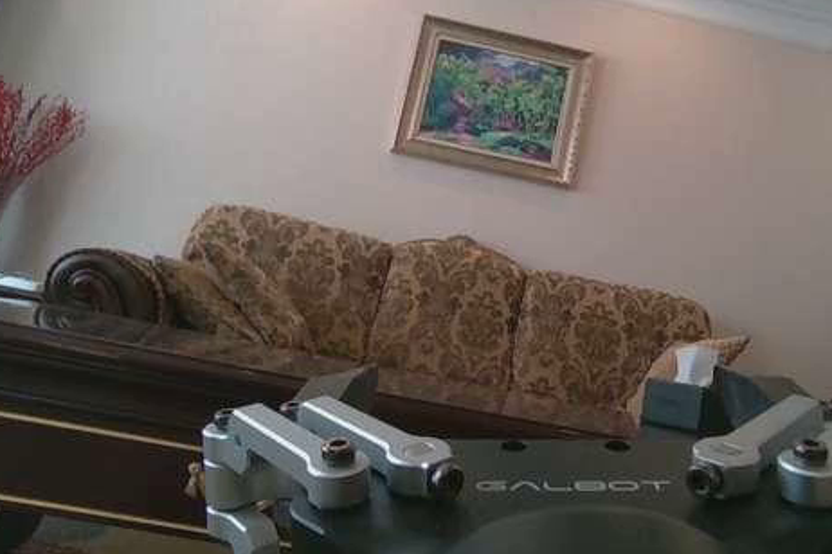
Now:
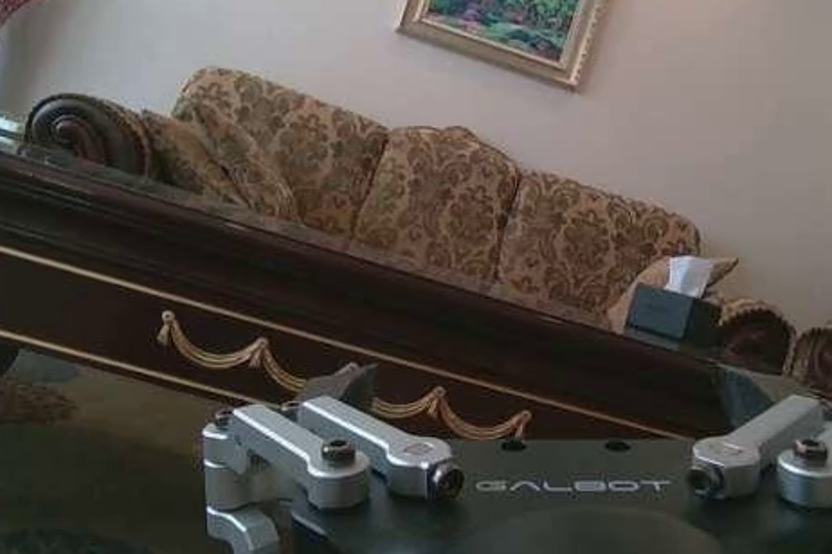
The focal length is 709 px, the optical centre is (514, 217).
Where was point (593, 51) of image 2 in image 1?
[582, 149]
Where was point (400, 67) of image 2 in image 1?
[398, 185]
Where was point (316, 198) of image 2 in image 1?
[327, 322]
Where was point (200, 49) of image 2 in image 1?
[206, 188]
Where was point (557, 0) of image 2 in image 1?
[542, 105]
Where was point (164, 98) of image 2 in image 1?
[175, 241]
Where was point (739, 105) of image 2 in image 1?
[729, 184]
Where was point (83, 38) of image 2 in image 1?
[94, 191]
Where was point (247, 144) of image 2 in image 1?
[257, 277]
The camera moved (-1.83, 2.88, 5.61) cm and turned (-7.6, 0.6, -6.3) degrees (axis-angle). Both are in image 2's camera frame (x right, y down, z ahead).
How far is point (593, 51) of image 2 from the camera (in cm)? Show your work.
In image 1: (582, 149)
Lens distortion: small
Corrected for the turn = (582, 149) rotated by (7.6, -0.6, 6.3) degrees = (588, 60)
Parallax in y = 60 - 51 = 9 px, too small to triangulate
Depth ~ 308.3 cm
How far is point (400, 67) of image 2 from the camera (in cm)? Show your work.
In image 1: (398, 185)
Lens distortion: small
Corrected for the turn = (398, 185) rotated by (7.6, -0.6, 6.3) degrees = (398, 76)
Parallax in y = 76 - 67 = 9 px, too small to triangulate
Depth ~ 297.5 cm
